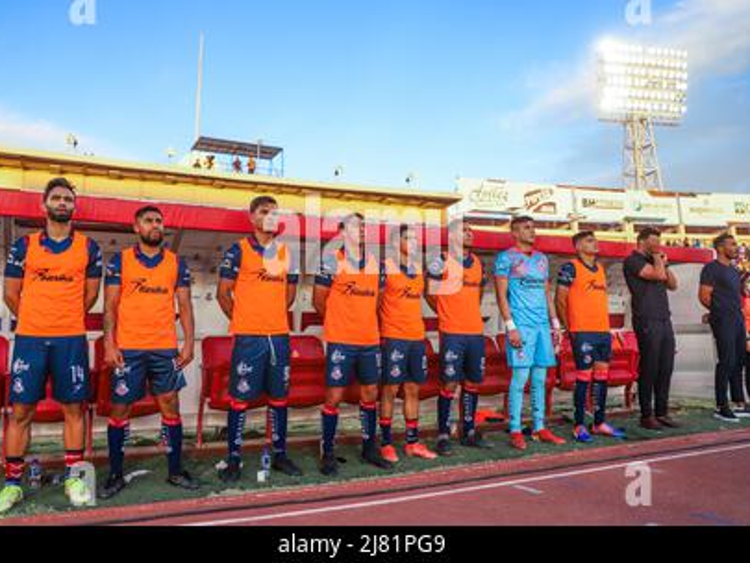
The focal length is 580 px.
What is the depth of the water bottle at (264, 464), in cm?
449.6
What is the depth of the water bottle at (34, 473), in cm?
431.8
